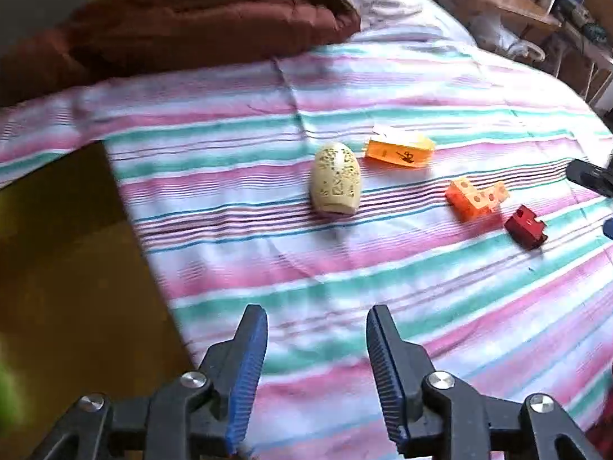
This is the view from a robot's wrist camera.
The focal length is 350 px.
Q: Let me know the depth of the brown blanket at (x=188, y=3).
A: 36.6 centimetres
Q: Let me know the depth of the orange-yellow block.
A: 31.8 centimetres
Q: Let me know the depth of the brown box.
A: 21.7 centimetres
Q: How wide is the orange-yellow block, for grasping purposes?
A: 3.5 centimetres
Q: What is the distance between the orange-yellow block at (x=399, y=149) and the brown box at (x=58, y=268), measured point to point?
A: 31.8 centimetres
